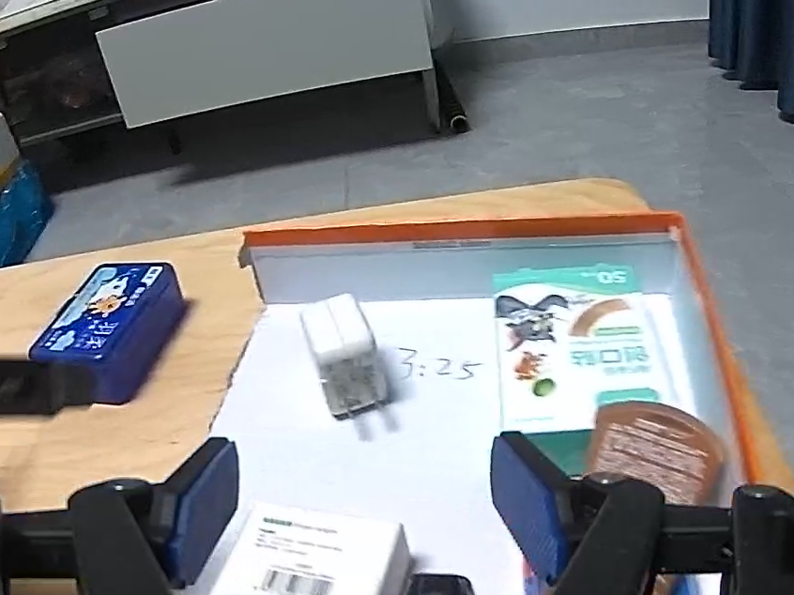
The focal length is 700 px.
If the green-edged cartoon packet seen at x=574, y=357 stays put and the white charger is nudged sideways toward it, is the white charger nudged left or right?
right

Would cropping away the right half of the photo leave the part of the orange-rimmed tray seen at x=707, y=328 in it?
no

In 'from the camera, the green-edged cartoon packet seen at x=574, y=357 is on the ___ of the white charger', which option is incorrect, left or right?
left

